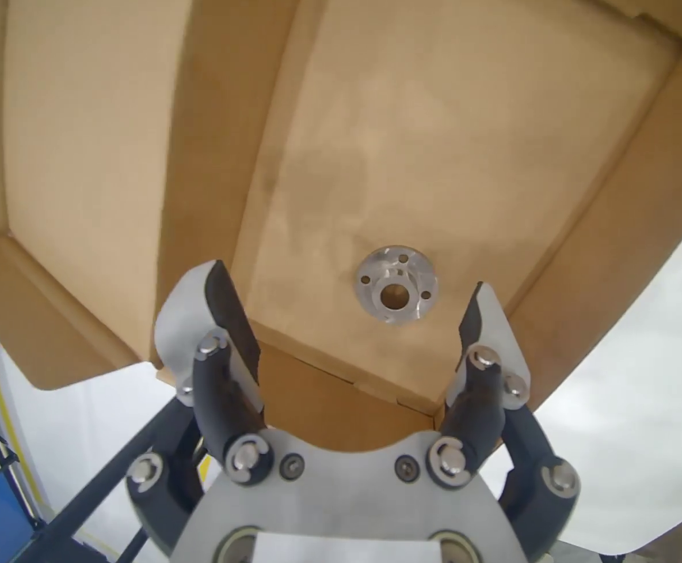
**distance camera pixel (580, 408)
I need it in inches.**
Looking through the camera, pixel (580, 408) is about 8.2 inches away.

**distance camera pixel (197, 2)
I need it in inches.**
Looking through the camera, pixel (197, 2) is about 4.0 inches away.

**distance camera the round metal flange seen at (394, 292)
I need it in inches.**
Looking through the camera, the round metal flange seen at (394, 292) is about 7.7 inches away.

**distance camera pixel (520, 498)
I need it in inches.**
Looking through the camera, pixel (520, 498) is about 2.6 inches away.

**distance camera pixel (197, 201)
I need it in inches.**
Looking through the camera, pixel (197, 201) is about 5.9 inches away.

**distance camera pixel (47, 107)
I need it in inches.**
Looking through the camera, pixel (47, 107) is about 5.7 inches away.

